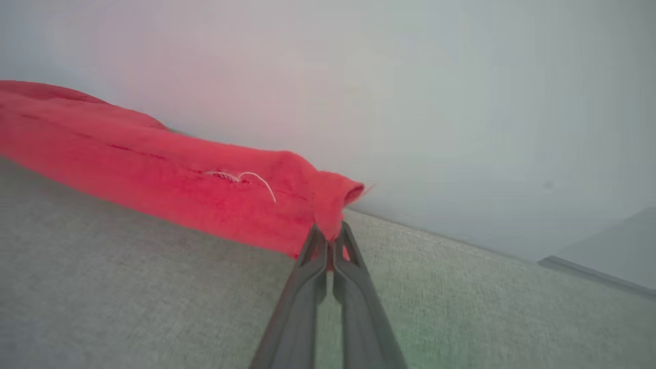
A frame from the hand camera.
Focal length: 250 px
- Depth comparison between pixel (197, 349) and pixel (508, 52): which is farther?
= pixel (508, 52)
- Depth comparison between pixel (218, 29) and pixel (215, 324): which is farther?
= pixel (218, 29)
- Say whether pixel (108, 213) is located less than 32 cm from the camera that shot this. Return a boolean.
= True
- How much distance separates the camera from pixel (594, 45) in centimeters? A rough figure will do. Leave out the unit.
= 15
- Quick one: depth of pixel (249, 287) in centimeters? A rough figure will do. Leave out the unit.
= 15
